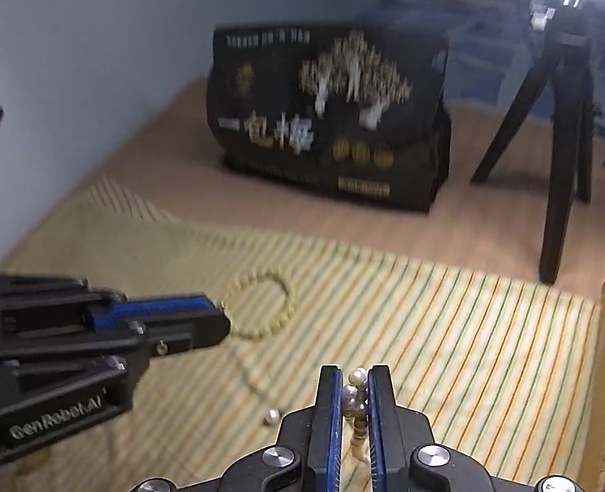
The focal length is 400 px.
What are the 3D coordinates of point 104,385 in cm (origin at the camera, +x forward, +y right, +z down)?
(10.7, -6.1, 4.1)

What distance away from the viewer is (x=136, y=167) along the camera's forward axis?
1.569 ft

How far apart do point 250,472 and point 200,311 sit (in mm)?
104

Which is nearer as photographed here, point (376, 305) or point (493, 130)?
point (376, 305)

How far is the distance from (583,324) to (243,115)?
0.336 m

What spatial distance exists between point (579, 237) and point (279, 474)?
31.9 cm

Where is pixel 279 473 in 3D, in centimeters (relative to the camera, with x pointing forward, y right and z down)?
(7.2, -0.6, 4.5)

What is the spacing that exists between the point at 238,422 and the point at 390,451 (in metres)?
0.174

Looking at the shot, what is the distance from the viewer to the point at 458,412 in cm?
20.4

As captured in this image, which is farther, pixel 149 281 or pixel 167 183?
pixel 167 183

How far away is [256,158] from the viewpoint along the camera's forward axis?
387mm

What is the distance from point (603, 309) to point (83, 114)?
0.609 m

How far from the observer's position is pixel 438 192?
0.347 meters

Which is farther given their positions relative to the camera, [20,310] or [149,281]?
[149,281]

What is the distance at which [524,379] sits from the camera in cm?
20.6

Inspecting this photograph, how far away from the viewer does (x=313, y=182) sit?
0.375 m

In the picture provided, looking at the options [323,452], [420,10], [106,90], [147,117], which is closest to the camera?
[323,452]

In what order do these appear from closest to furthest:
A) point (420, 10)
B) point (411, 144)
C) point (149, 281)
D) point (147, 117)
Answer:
1. point (411, 144)
2. point (149, 281)
3. point (147, 117)
4. point (420, 10)

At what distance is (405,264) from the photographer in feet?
0.942

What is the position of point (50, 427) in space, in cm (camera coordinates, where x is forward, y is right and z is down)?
(8.9, -7.3, 4.9)

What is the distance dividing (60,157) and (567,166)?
568mm

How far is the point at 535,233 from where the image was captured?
0.293m

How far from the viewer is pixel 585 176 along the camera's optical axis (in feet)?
0.942
